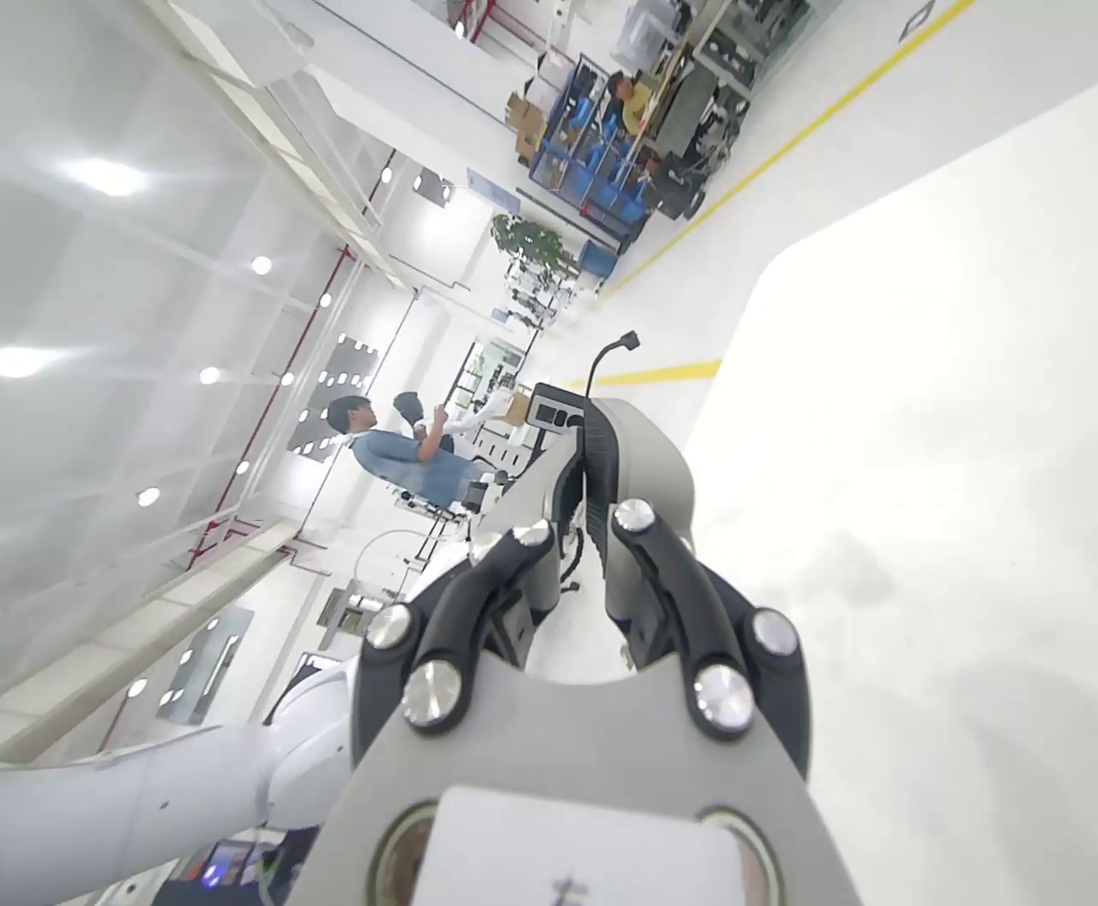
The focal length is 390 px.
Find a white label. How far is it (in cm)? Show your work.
Location: (497, 848)
Endpoints: (428, 846), (736, 846)
Size in the image = 736 - 428 = 308 px
Actual size ≈ 3.7 cm
Depth = focal length × actual size / size in the image = 390 × 3.7 / 308 = 4.7 cm
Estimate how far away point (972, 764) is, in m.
0.192
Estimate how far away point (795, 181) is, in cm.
203.4
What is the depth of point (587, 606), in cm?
211.3
